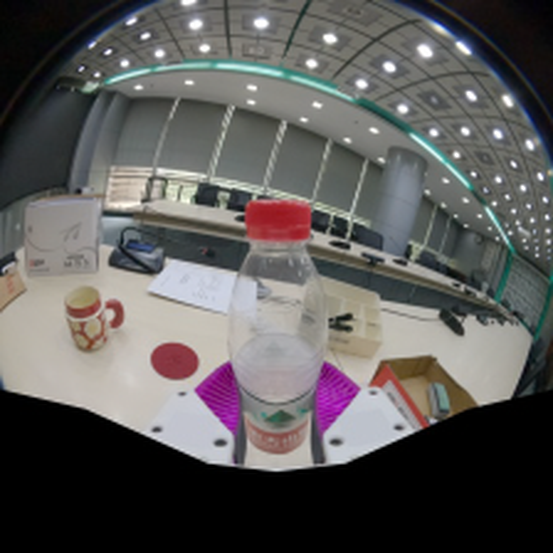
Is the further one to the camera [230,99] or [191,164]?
[191,164]

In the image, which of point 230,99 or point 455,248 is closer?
point 230,99

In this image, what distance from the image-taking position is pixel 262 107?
3.579 metres

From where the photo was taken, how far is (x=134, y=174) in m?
3.639

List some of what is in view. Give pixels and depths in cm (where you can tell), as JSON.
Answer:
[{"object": "round dark-red coaster", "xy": [174, 361], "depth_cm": 32.3}, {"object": "white bench", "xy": [99, 371]}]

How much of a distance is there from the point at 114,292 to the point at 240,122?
198.98 inches

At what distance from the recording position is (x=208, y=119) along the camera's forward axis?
3.720m

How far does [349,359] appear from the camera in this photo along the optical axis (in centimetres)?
46.7

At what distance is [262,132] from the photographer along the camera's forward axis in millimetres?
4233

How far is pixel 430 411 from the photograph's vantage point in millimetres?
311

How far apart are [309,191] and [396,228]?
2.414 meters

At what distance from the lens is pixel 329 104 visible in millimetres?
2734

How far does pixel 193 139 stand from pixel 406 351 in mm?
5155

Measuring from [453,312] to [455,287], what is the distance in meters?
1.745

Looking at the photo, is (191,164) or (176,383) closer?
(176,383)

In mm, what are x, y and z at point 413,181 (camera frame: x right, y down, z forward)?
(2719, -1882, 3373)

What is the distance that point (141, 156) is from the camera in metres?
3.538

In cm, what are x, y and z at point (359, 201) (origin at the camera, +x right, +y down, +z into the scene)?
(233.4, -212.7, 563.1)
